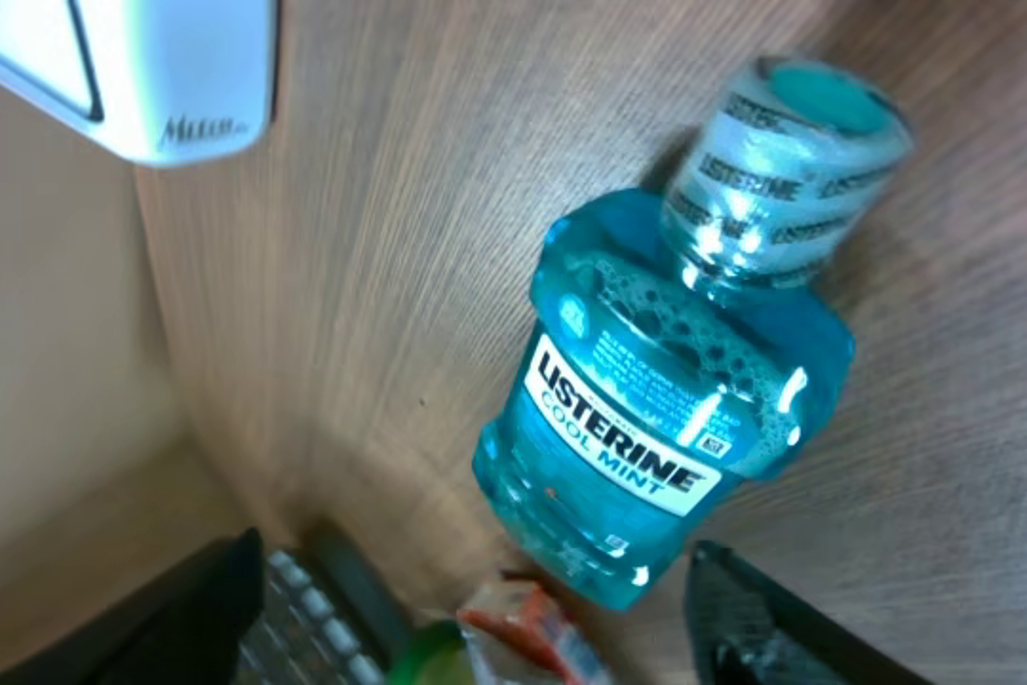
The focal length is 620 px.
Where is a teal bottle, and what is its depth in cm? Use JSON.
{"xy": [689, 354], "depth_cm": 12.7}
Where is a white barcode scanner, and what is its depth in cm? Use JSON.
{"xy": [143, 69], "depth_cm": 21.7}
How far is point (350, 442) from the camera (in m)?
0.411
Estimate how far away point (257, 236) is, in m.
0.357
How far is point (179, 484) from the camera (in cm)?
90.2
